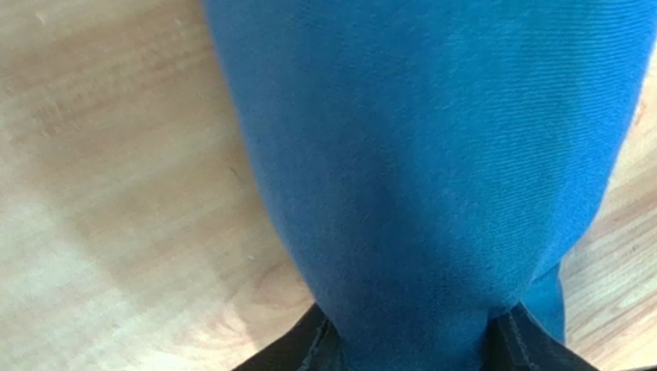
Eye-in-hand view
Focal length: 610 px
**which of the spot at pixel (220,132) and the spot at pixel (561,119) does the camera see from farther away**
the spot at pixel (220,132)

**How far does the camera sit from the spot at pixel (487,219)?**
about 4.4 inches

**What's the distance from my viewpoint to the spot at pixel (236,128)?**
about 5.2 inches

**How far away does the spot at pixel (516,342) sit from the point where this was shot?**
about 3.9 inches

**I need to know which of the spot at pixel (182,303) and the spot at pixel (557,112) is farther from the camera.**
the spot at pixel (182,303)

